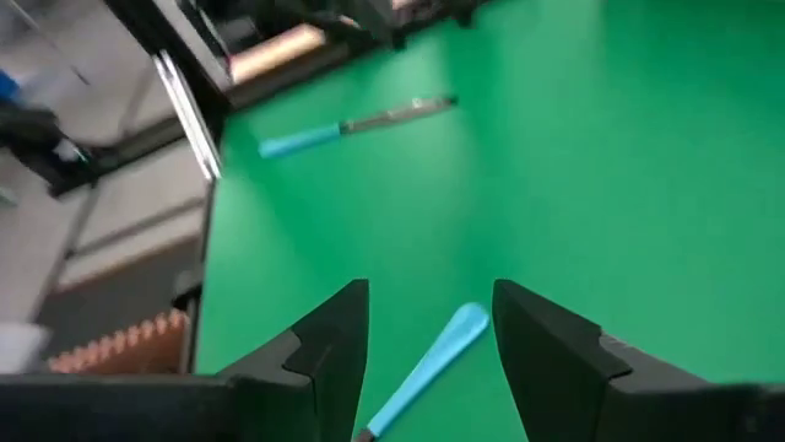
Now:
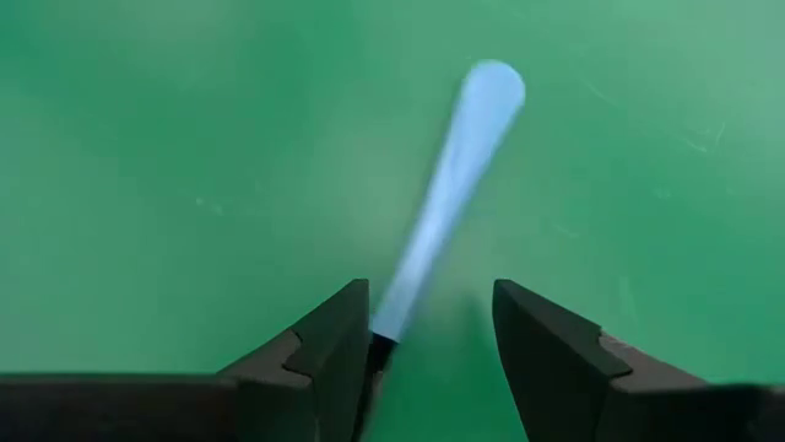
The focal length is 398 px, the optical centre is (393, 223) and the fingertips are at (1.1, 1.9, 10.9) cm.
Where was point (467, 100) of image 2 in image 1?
[454, 320]
